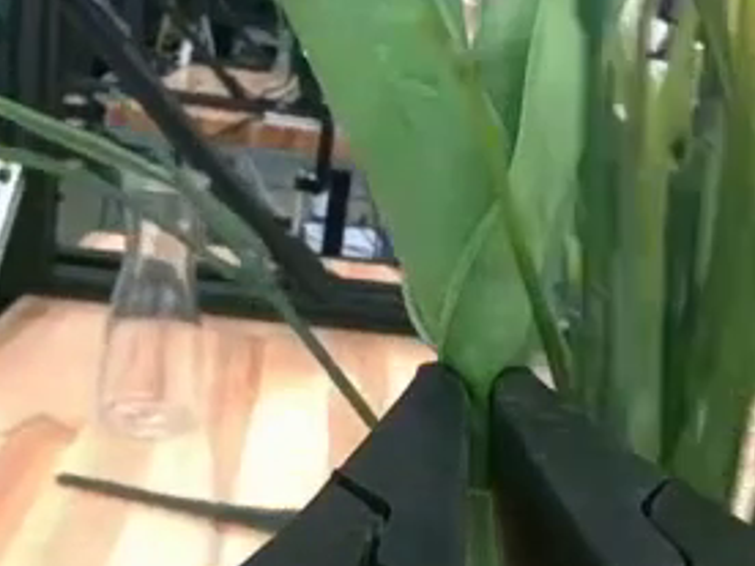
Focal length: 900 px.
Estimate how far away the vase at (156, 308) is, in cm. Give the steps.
Actual span ~ 4.5 cm
Endpoints: (110, 308), (195, 308)
Span in pixels = 195 - 110 = 85 px
Distance = focal length * actual span / span in pixels = 900 * 4.5 / 85 = 47.6 cm
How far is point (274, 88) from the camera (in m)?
1.794
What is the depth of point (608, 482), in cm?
7.4
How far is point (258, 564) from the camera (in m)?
0.062
